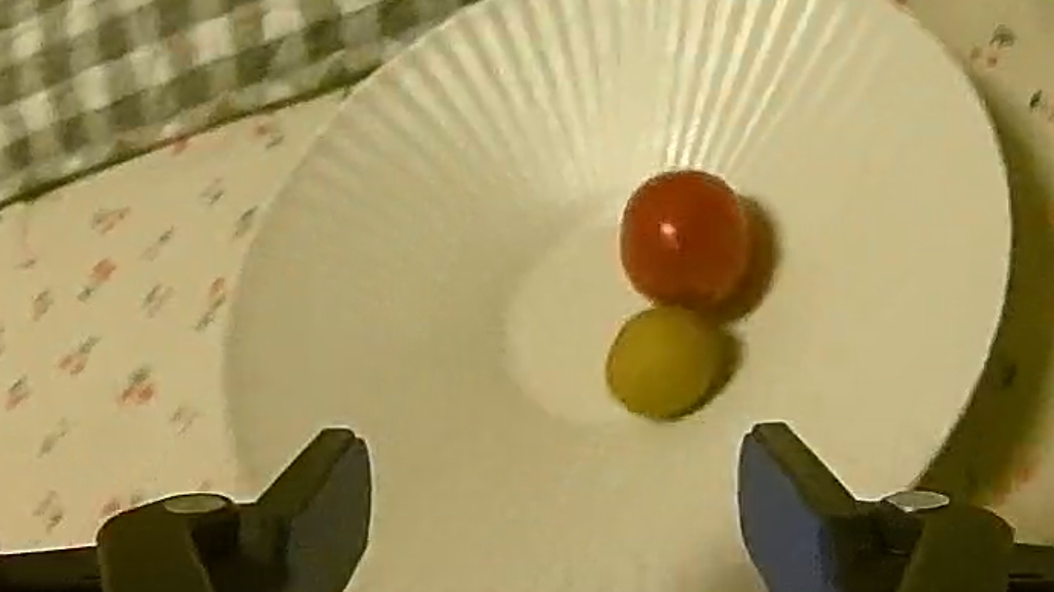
- If a lidar swept both from the same distance, which of the red tomato-like fruit at (x=686, y=222) or the plate at (x=431, y=292) would it hit with more beams?
- The plate.
- If someone accidentally deleted half the image and the red tomato-like fruit at (x=686, y=222) survived, which half went, left or right?
- Left.
- At the same distance, could all of the plate at (x=431, y=292) be captured in a frame sized to just contain the red tomato-like fruit at (x=686, y=222)?
- No.
- In a horizontally flipped print of this photo, which half, right or left, should you tell a friend to check for the red tomato-like fruit at (x=686, y=222)?
- Left.
- A curtain is raised over the photo from its bottom edge. Which of the small yellow-green fruit at (x=669, y=353) or the red tomato-like fruit at (x=686, y=222) gets covered first?
- The small yellow-green fruit.
